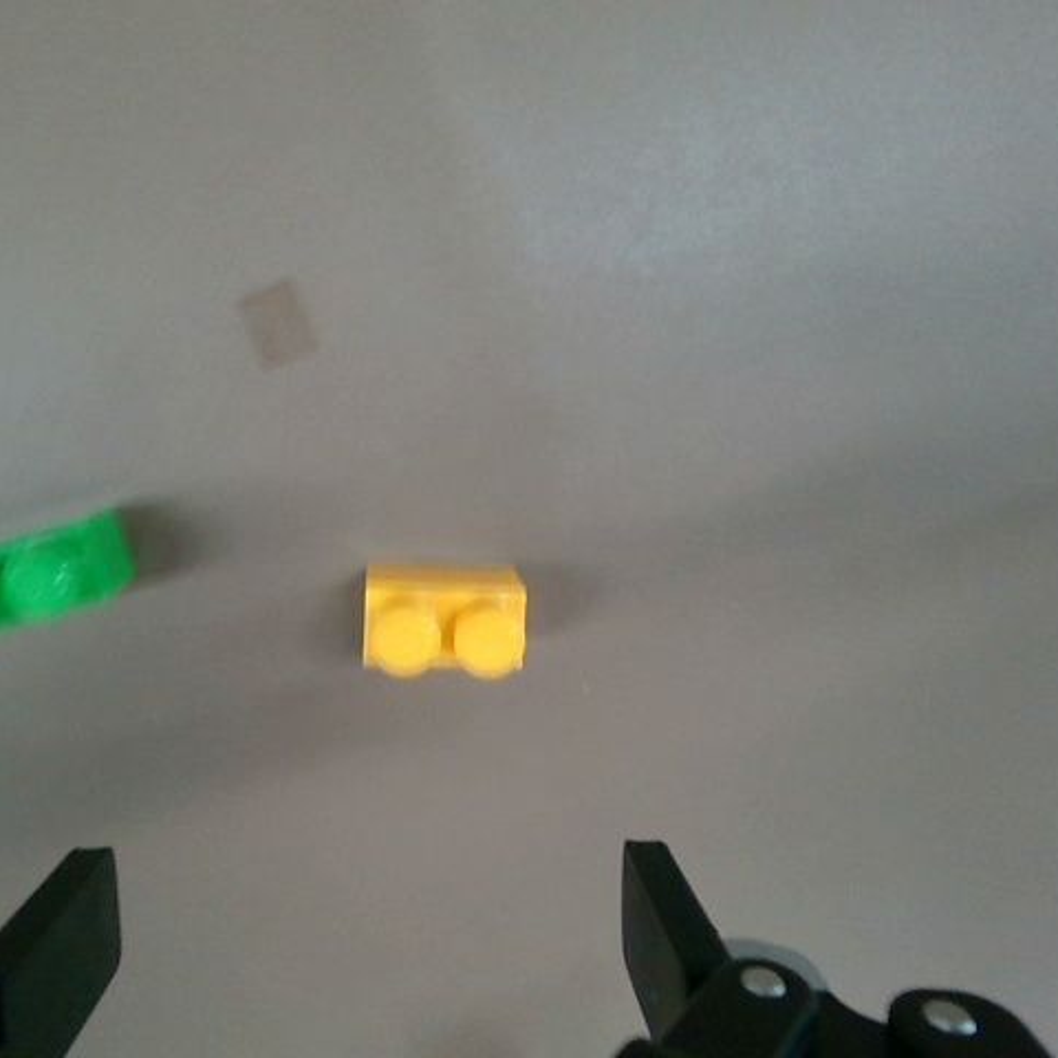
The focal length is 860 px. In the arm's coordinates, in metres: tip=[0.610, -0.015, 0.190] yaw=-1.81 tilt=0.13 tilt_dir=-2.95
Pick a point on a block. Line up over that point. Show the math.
Block: pixel (428, 616)
Going straight down, the gripper lands at: (377, 617)
Gap right in the picture ≈ 0.020 m
Gap up in the picture ≈ 0.000 m
Picture right, in the arm's axes = (cos(yaw), sin(yaw)) = (cos(-1.81), sin(-1.81)) = (-0.237, -0.972)
Picture up, in the arm's axes = (-sin(yaw), cos(yaw)) = (0.972, -0.237)
Move = gap right · picture right + gap up · picture up = 0.020 · (-0.237, -0.972) + 0.000 · (0.972, -0.237) = (-0.005, -0.019) m
New position = tip + move = (0.610, -0.015) + (-0.005, -0.019) = (0.605, -0.034) m
Distance to move = √((-0.005)² + (-0.019)²) = 0.01965 m
Lined up to begin with (within 0.02 m)? 0.01965 < 0.02, so yes
